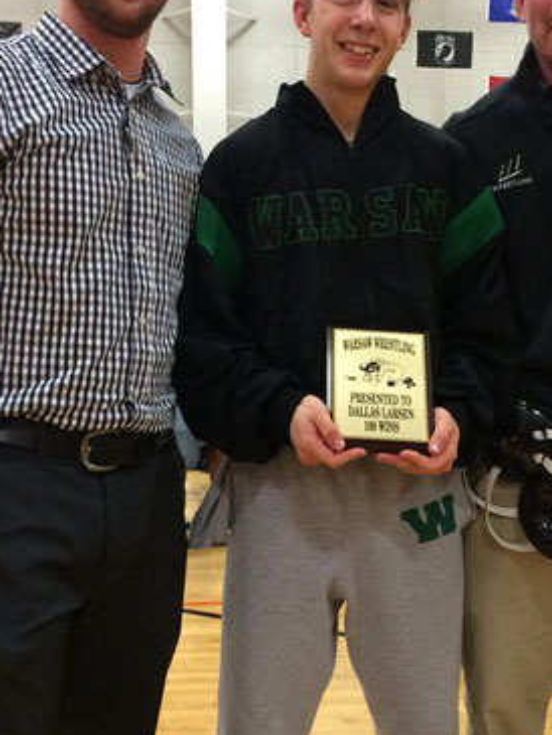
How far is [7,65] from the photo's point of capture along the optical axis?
1559mm

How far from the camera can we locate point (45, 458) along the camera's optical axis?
154 centimetres

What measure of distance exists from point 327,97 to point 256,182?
0.20 meters

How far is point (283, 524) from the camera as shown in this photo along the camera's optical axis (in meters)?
1.72

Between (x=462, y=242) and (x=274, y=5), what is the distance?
11.0 metres

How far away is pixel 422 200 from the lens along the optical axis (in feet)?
5.76

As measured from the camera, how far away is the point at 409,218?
1734 mm

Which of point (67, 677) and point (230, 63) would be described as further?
point (230, 63)

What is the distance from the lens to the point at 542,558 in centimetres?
185

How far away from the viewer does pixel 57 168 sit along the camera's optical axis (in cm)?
154

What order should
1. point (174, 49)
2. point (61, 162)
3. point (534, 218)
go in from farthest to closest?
point (174, 49) → point (534, 218) → point (61, 162)

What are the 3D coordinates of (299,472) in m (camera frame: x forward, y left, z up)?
(1.73, -0.04, -0.18)

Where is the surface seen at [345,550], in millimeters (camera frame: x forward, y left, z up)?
(1721, -120, -316)

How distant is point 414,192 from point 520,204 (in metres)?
0.24

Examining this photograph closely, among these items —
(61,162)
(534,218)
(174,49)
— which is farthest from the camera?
(174,49)

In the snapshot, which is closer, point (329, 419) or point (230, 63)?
point (329, 419)

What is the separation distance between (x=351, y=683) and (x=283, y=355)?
2.18 m

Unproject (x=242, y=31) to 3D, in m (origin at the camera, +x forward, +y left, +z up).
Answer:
(11.98, 0.38, 3.94)

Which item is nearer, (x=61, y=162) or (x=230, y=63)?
(x=61, y=162)

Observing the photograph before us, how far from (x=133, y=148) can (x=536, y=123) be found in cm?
77

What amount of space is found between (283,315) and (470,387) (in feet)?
1.13

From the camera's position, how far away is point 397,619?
5.61ft

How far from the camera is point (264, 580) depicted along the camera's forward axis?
5.66 feet
